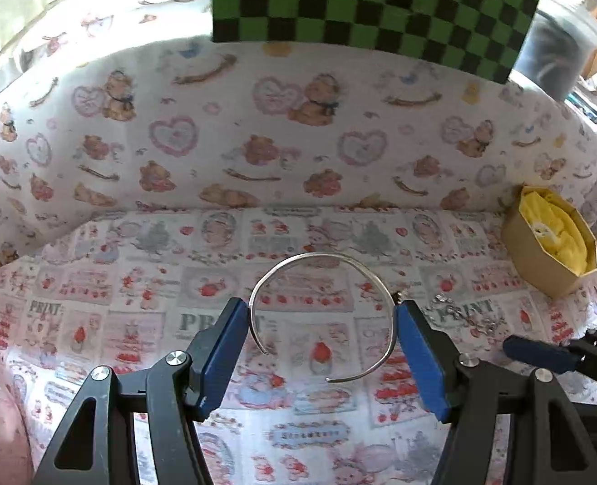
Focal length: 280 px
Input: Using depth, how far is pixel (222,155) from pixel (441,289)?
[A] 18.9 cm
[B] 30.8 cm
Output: [A]
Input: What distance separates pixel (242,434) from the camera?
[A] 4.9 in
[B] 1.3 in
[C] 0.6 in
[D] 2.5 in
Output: [A]
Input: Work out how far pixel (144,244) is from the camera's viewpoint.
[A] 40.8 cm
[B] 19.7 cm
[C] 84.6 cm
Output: [B]
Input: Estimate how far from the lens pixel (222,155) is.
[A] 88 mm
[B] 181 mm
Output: [B]
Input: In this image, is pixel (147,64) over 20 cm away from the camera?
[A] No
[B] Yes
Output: [A]
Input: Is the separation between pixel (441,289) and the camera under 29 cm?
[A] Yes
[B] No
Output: [A]
